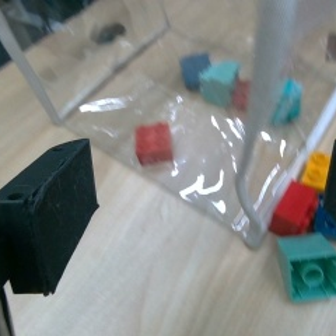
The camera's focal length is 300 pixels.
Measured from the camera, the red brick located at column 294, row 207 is 20 centimeters away.
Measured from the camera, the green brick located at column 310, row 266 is 19 centimeters away.
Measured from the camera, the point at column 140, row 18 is 38 centimeters away.
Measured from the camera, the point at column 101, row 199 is 28 centimeters away.
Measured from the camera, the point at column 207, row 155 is 28 centimeters away.
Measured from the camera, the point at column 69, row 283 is 24 centimeters away.
